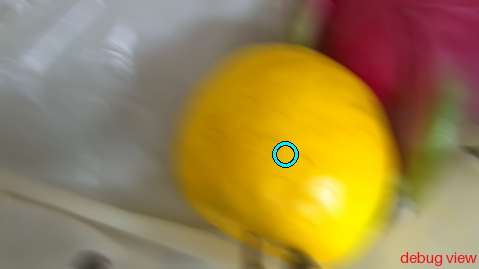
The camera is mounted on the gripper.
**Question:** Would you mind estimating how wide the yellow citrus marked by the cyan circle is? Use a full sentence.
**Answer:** The true width of the yellow citrus marked by the cyan circle is 7.1 cm.

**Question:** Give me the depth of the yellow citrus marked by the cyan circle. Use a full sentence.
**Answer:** From the viewpoint of this photo, the yellow citrus marked by the cyan circle is 9.4 cm away.

